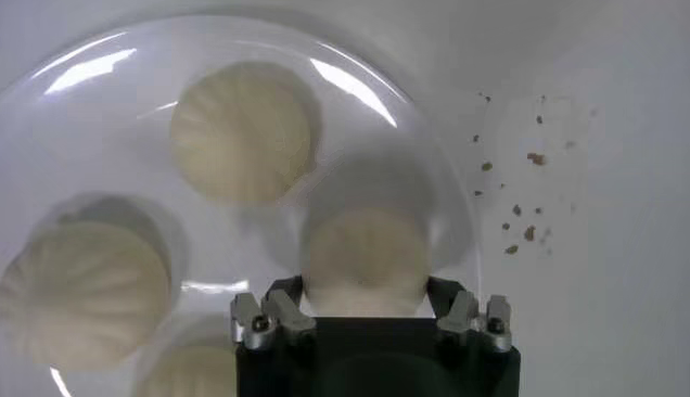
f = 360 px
the depth at the spot at (x=152, y=16)? (in centimeters) Just the number.
Answer:
22.8
Estimate the distance between the camera and the plate @ (x=73, y=140). (in centimeters) Just the number.
Answer:
20.9
How far is the baozi @ (x=367, y=265) located from the plate @ (x=73, y=140)? (in centimeters) Just the number.
Answer:
19.1
the depth at the spot at (x=458, y=263)? (in centimeters) Just the number.
Answer:
23.8
How far does the camera sit from the baozi @ (x=367, y=265)? (in centimeters) Just the number.
Answer:
22.5
How much distance lies between the spot at (x=584, y=151) and the spot at (x=439, y=105), point to point? (in centimeters) Just the number.
Answer:
12.2
Find the distance between the spot at (x=186, y=296) and the spot at (x=244, y=115). (in centimeters) Just the number.
Answer:
12.0
Compute the depth of the spot at (x=584, y=151) in camera coordinates. (in centimeters) Just the number.
Answer:
27.1
